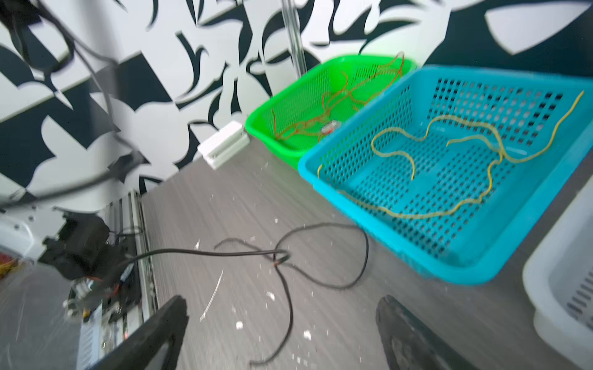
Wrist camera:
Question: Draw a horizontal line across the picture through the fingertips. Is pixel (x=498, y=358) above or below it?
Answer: below

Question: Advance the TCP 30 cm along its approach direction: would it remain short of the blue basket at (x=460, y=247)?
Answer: no

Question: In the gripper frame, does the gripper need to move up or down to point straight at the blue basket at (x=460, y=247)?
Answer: down

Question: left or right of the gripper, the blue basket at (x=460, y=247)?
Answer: right

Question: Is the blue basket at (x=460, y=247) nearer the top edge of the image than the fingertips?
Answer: yes

